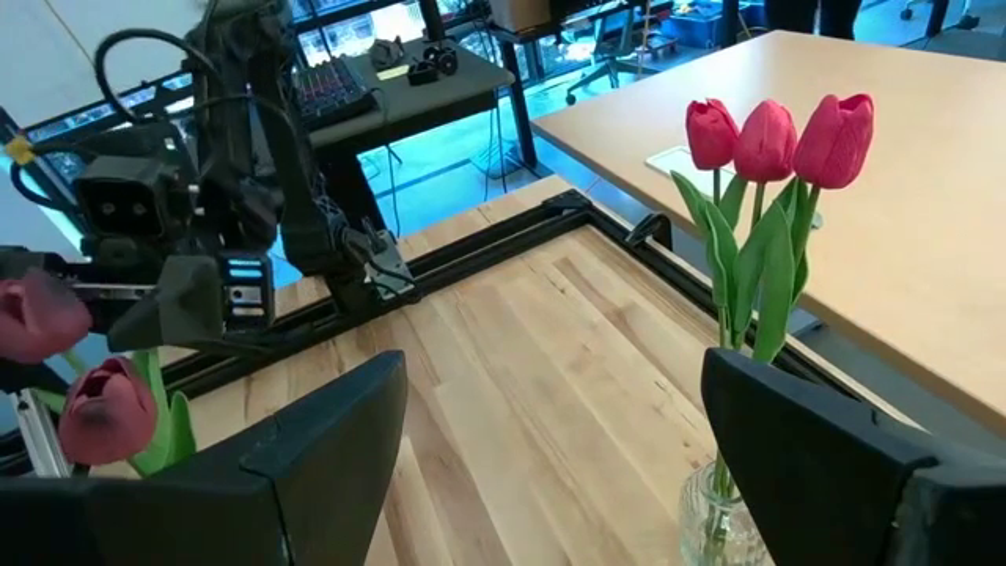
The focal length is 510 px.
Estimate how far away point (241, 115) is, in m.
0.491
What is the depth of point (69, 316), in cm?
31.2
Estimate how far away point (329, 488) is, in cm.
7.1
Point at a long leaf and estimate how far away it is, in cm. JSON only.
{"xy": [774, 222], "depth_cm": 29.0}
